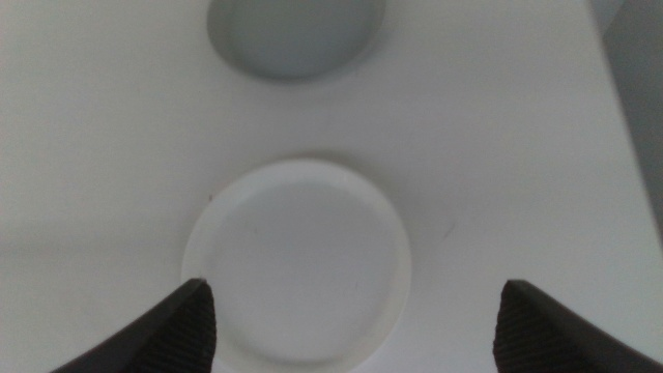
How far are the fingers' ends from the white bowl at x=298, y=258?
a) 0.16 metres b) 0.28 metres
b) 0.28 metres
